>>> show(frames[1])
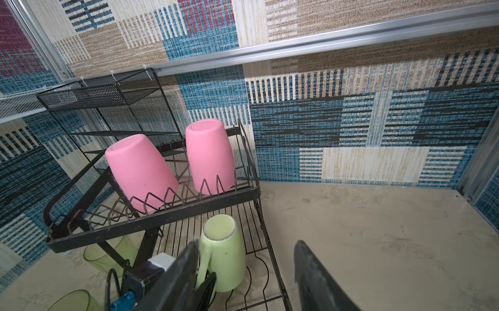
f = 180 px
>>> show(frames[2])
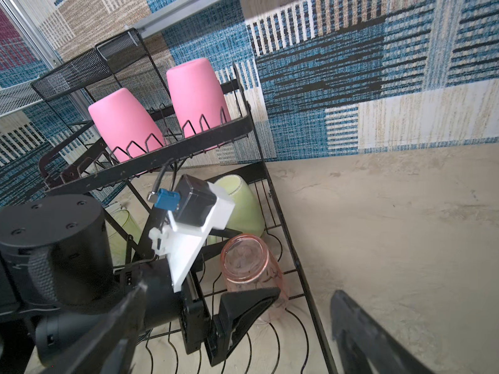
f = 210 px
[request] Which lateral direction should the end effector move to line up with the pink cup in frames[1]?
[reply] Left
